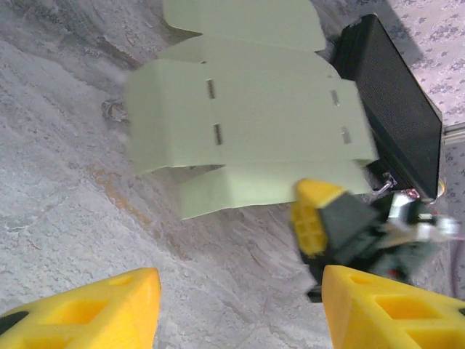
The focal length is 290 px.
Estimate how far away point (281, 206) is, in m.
0.362
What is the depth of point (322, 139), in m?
0.290
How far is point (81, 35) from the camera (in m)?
0.246
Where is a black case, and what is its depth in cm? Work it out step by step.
Position in the image: (405, 123)
Opposite edges: (360, 19), (423, 199)
Apparent span = √((423 − 360)² + (199 − 19)²) = 191 px
Real span ≈ 32.8 cm
Distance = focal length × real span / apparent span = 290 × 32.8 / 191 = 49.8 cm
